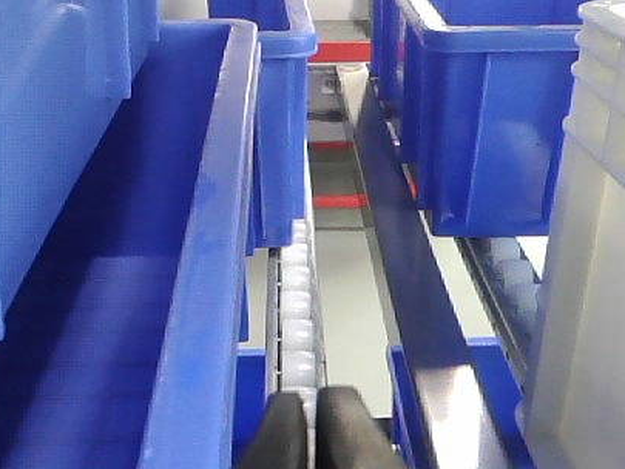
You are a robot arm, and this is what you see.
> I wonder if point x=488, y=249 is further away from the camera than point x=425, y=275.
yes
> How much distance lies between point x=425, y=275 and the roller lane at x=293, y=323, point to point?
about 96 mm
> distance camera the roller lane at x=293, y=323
about 519 mm
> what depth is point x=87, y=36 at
about 380 mm
